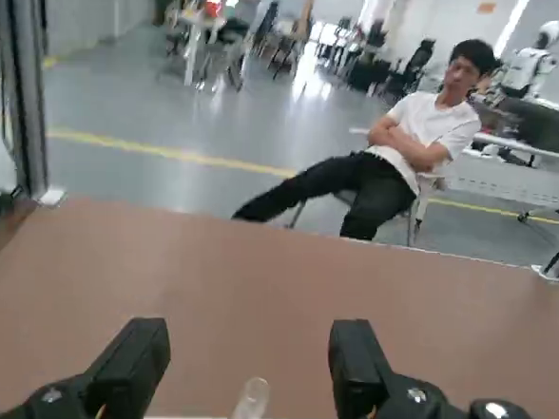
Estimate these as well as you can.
The image puts the spot at pixel (2, 354) at a depth of 0.4 m.
Measured point to point, the spot at pixel (115, 135) and the spot at pixel (122, 103) are 0.8 m apart.
Checking the spot at pixel (93, 124) against the spot at pixel (122, 103), the one with less depth is the spot at pixel (93, 124).
How much farther the spot at pixel (46, 11) is than the spot at pixel (87, 116) from the camera: 0.8 m.
The spot at pixel (93, 124) lies at a distance from the spot at pixel (329, 72) of about 4.8 m.
The spot at pixel (115, 135) lies at roughly 2.8 m from the camera.
The range from the camera to the spot at pixel (329, 72) is 6.6 m.
